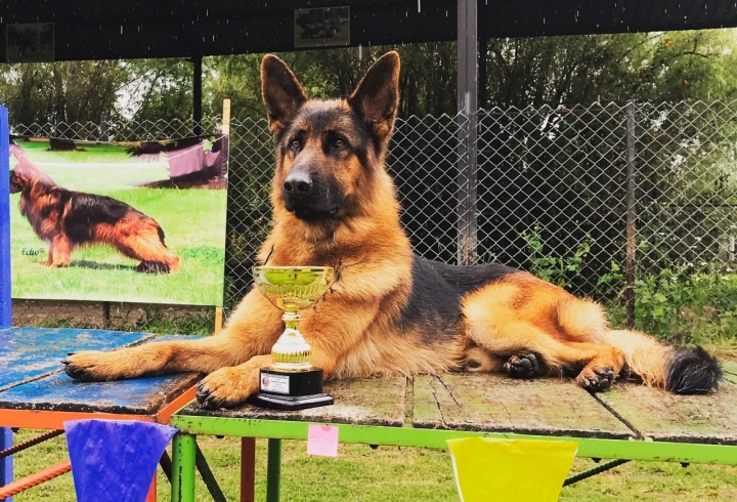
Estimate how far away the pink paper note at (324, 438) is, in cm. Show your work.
Endpoints: (323, 425), (323, 456)
Physical size ≈ 8.3 cm
Size in pixels = 456 - 425 = 31 px
Focal length ≈ 600 px
Depth = focal length · physical size / size in pixels = 600 · 8.3 / 31 = 160.6 cm
